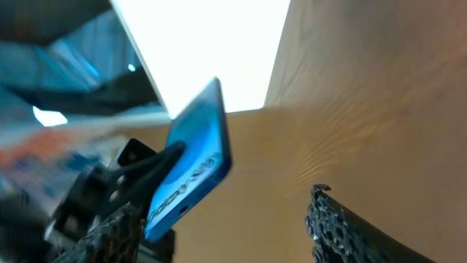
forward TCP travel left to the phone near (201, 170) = 0.065m
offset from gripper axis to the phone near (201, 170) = left by 0.008m; down by 0.021m
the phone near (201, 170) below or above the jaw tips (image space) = above
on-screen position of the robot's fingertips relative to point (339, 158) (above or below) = below
